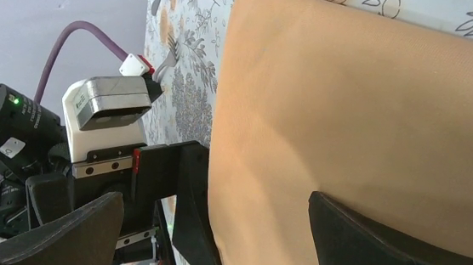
The cloth @ (358,106) is on the left or the right of the end effector?
right
Is the gripper going to be short of the cloth @ (358,106) even after moving 3cm in the direction it points? (yes/no)
no
